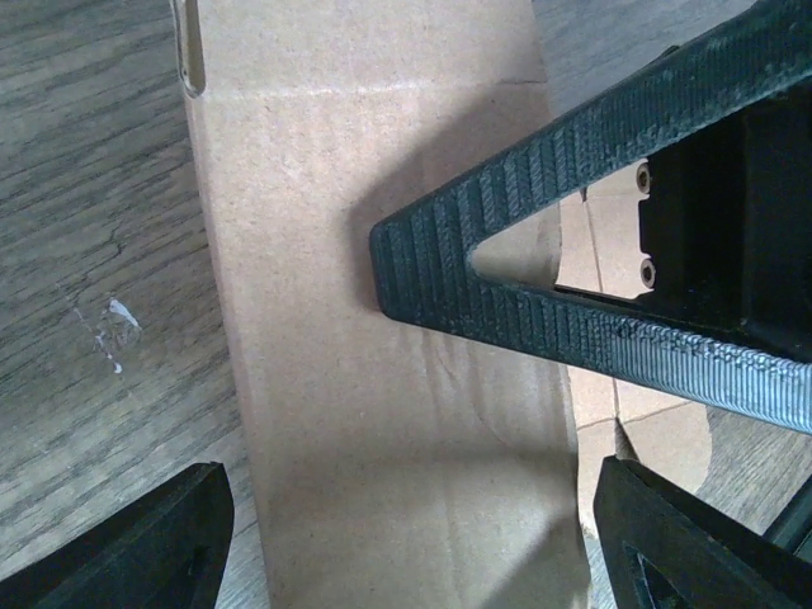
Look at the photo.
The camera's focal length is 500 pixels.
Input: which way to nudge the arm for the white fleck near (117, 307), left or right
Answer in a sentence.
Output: To line up with the white fleck near (117, 307), the gripper must shift left.
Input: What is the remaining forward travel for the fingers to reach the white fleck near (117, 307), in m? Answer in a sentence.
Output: The white fleck near (117, 307) lies ahead of the gripper tips, along the gripper axis, by 0.071 m.
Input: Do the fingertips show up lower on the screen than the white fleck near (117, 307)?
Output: Yes.
